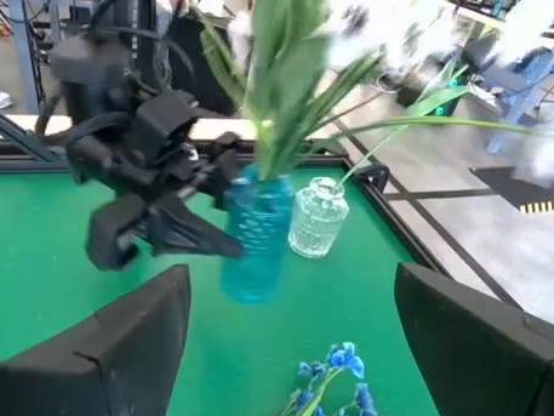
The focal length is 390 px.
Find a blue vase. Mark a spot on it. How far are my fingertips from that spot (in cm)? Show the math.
Where the fingertips would meet: at (291, 282), depth: about 10.9 cm
Blue vase: at (260, 200), depth: about 30.4 cm
Ahead = object depth - fingertip depth = 30.4 - 10.9 = 19.5 cm
Right of the fingertips: about -0.6 cm
Down from the fingertips: about -3.0 cm
Straight-line distance = sqrt(ahead^2 + right^2 + down^2) = sqrt(19.5^2 + (-0.6)^2 + (-3.0)^2) = 19.7 cm
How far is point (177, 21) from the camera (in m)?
2.381
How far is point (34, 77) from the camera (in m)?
1.829
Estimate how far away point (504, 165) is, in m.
3.071
